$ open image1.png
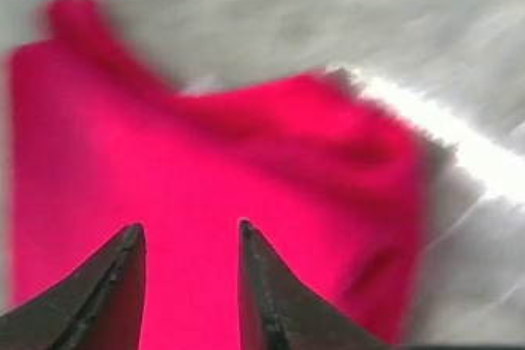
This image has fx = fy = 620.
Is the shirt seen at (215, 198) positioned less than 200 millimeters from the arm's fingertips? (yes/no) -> yes
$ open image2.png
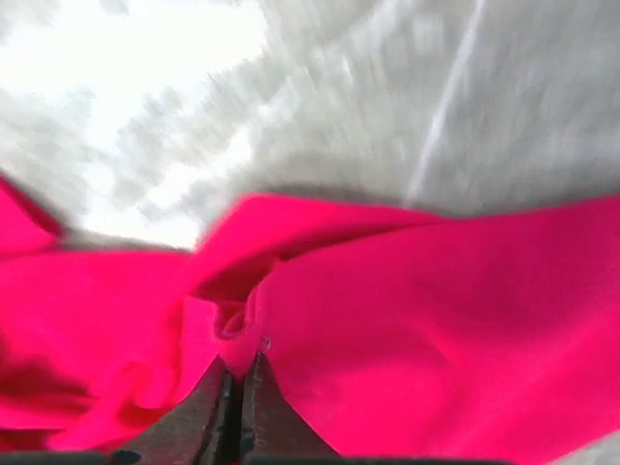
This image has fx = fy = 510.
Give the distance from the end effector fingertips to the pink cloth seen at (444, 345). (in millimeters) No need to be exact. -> about 70 millimeters
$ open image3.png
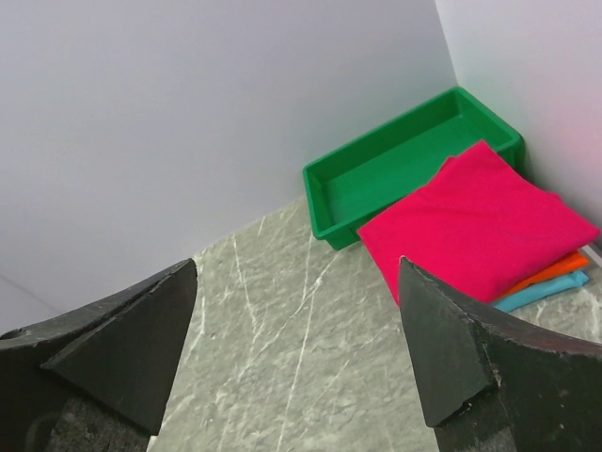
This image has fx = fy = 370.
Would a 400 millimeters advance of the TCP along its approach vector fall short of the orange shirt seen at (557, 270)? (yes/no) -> no
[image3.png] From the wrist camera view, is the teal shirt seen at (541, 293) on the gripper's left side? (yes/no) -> no
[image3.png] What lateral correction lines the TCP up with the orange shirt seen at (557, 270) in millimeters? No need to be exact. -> right 303 millimeters
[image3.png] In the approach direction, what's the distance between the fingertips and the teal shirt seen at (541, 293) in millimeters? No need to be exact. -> about 145 millimeters
